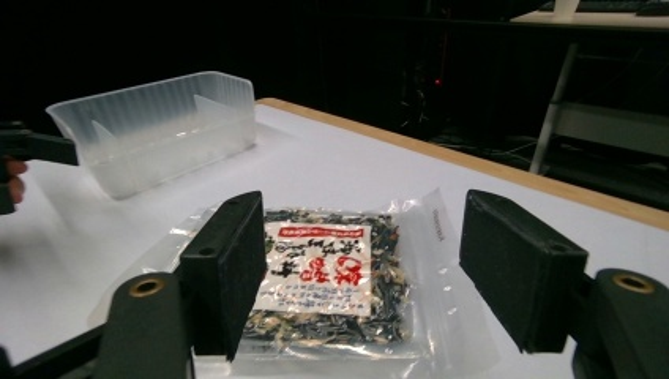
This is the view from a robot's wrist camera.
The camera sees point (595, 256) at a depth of 297 mm.
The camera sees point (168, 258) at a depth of 306 mm.
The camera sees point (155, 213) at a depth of 379 mm.
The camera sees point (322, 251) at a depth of 290 mm.
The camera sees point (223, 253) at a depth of 69 mm.
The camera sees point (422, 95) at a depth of 1883 mm.
